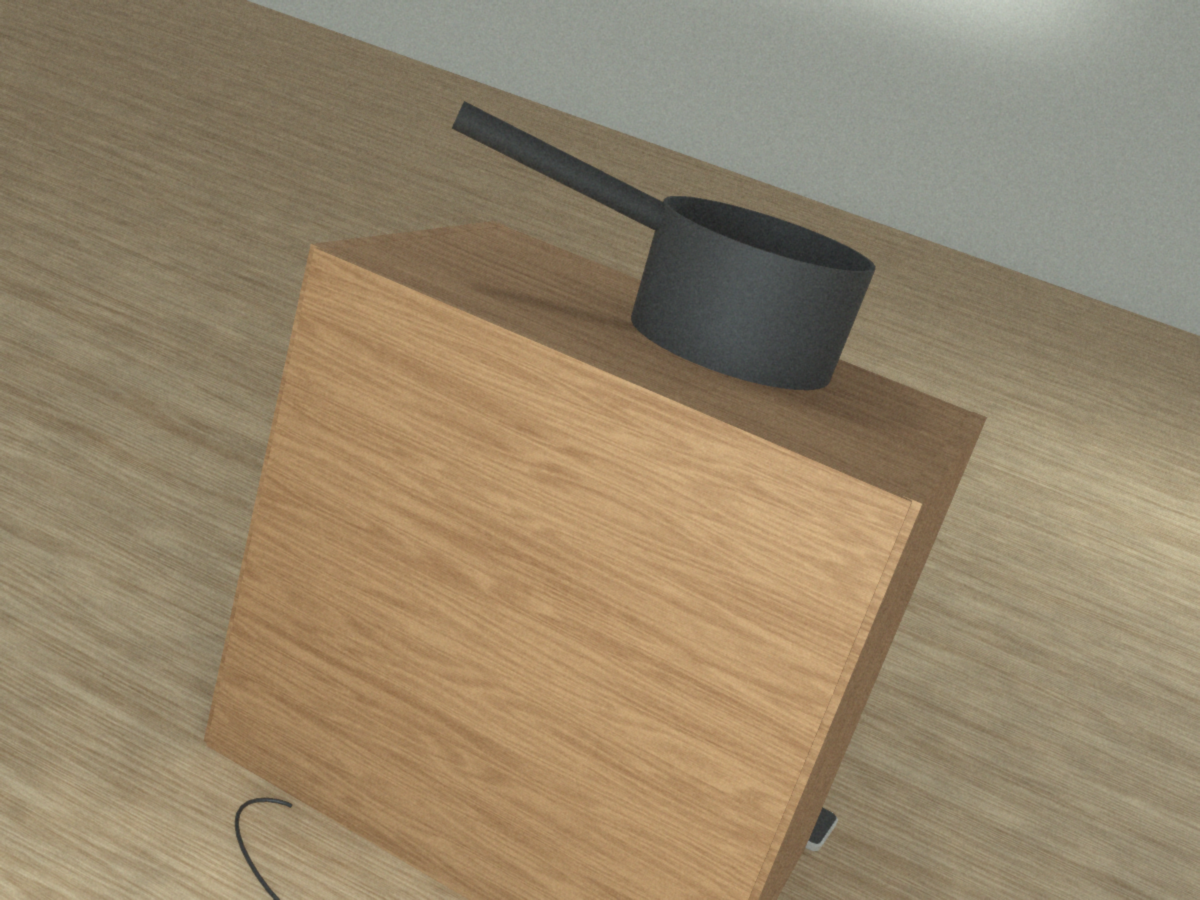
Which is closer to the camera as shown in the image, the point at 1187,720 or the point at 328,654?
the point at 328,654

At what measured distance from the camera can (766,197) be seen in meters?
5.115

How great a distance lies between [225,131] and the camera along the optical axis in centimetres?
337.2

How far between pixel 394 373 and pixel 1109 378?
3.220 m

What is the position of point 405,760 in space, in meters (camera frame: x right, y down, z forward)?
(-0.152, 0.242, 1.025)

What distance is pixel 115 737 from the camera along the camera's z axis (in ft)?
3.562

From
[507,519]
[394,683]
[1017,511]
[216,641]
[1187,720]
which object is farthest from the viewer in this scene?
[1017,511]

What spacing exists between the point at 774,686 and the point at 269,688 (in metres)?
0.429

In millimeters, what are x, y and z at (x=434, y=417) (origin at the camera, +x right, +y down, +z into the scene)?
(-119, -23, 946)

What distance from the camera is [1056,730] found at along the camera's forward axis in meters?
1.596

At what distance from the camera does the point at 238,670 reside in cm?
107.6

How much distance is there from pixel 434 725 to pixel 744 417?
34.7 centimetres

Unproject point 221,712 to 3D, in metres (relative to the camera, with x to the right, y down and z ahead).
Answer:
(-0.315, 0.218, 1.094)

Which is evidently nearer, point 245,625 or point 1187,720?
point 245,625

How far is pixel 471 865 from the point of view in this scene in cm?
102.1

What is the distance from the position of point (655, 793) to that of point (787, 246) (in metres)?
0.453

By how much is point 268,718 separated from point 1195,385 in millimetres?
3655

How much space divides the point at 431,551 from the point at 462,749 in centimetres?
15.7

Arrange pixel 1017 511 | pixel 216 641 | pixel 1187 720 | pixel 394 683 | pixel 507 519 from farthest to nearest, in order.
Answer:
pixel 1017 511
pixel 1187 720
pixel 216 641
pixel 394 683
pixel 507 519

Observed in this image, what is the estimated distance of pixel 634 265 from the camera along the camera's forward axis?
3309 mm

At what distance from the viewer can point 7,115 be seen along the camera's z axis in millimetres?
2877

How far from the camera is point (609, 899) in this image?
3.198 ft

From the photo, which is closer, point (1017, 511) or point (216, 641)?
point (216, 641)
